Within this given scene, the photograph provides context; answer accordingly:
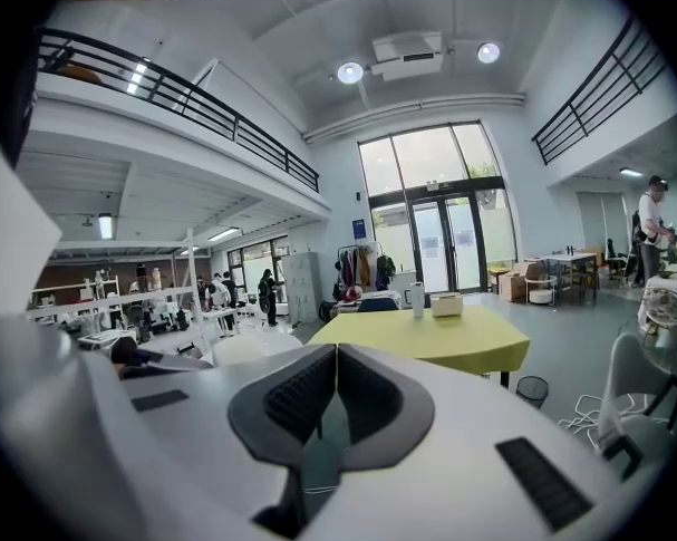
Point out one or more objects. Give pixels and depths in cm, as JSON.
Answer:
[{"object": "table", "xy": [432, 330], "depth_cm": 89.0}]

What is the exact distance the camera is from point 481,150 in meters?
2.996

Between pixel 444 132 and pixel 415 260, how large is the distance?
3666 millimetres

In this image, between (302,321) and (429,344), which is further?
(302,321)

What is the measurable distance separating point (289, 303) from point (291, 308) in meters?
0.136

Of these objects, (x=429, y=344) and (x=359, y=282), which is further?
(x=359, y=282)

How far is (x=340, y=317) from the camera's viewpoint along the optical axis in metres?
1.424

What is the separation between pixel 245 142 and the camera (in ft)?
7.195

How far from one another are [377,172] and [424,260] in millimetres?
2618

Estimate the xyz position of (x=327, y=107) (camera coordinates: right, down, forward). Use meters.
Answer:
(-0.328, -4.646, 3.645)

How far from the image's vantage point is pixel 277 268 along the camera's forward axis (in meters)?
5.399

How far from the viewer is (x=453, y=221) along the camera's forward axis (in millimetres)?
3529

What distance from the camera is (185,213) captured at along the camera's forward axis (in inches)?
106.84

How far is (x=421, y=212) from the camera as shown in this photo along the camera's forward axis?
3793 millimetres

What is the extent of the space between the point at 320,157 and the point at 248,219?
2.685 meters

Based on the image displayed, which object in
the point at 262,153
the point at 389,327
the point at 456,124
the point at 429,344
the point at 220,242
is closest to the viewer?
the point at 429,344

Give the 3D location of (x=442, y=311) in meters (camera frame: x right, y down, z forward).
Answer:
(0.693, 0.281, 1.013)

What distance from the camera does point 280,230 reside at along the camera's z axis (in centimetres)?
484.3
